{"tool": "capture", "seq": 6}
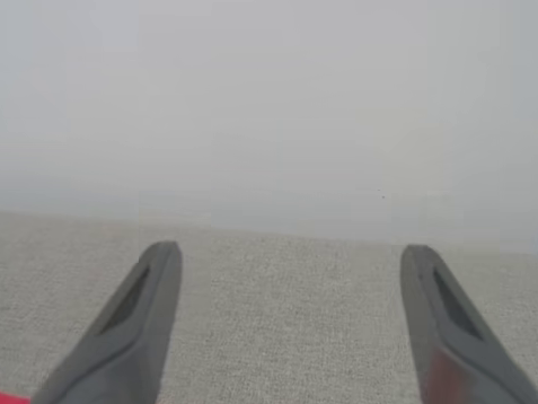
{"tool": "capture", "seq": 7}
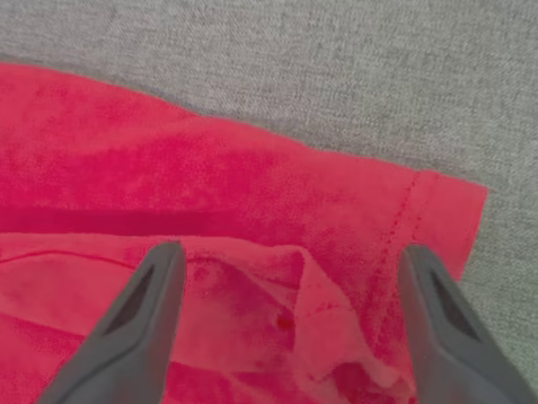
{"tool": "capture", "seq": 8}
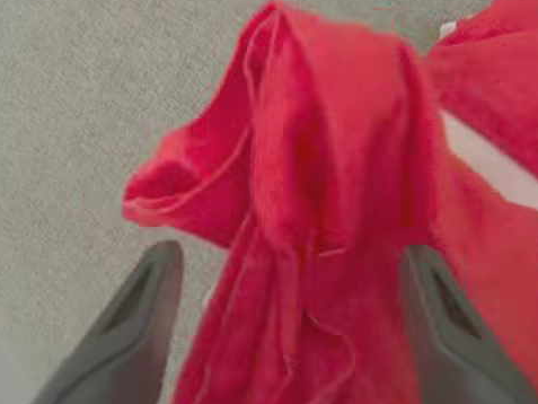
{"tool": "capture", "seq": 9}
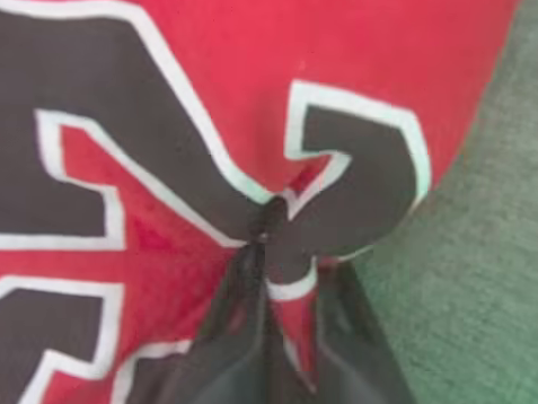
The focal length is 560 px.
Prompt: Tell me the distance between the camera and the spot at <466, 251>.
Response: 3.2 in

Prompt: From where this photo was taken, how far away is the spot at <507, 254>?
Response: 3.2 in

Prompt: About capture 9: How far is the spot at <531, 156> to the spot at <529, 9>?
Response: 0.9 in

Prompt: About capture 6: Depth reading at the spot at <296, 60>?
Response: 19.4 in

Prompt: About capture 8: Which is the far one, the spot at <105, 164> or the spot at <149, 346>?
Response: The spot at <105, 164>

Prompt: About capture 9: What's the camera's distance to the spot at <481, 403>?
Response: 3.3 in

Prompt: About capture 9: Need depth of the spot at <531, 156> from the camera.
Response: 3.1 in

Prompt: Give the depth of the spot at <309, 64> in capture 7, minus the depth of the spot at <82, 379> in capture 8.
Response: 3.2 in

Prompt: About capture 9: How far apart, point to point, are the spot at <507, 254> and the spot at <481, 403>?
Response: 0.9 in

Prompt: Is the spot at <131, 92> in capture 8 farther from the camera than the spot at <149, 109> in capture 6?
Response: No

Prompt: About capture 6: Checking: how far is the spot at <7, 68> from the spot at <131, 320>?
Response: 20.2 in

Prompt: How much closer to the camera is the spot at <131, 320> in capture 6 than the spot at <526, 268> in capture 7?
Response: 2.3 in

